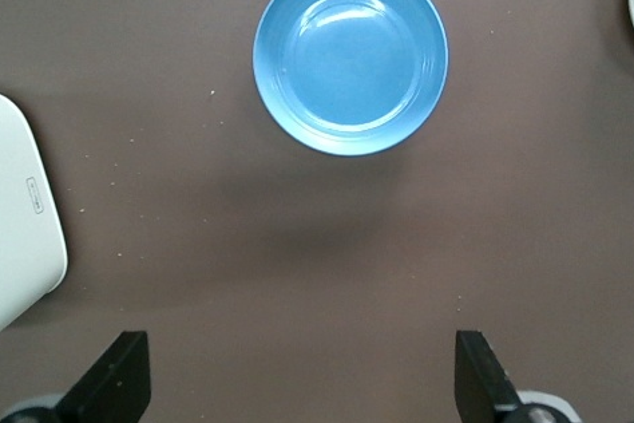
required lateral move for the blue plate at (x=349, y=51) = Right.
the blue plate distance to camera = 54.3cm.
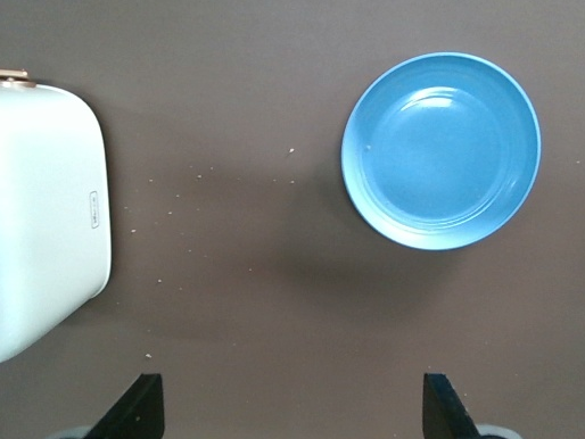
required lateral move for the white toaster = Left.
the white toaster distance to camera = 34.4cm.
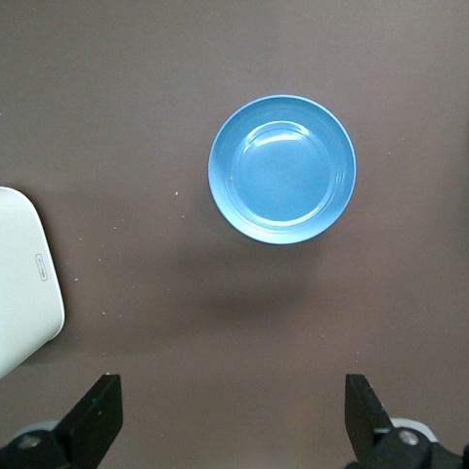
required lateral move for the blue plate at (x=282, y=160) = Right.
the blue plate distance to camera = 52.2cm.
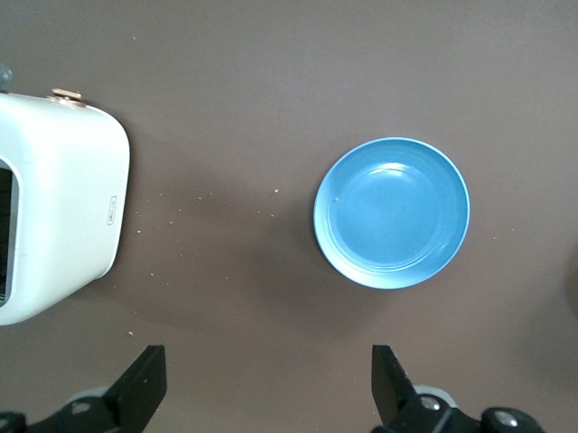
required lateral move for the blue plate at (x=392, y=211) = Right.
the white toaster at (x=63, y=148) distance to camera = 32.6cm.
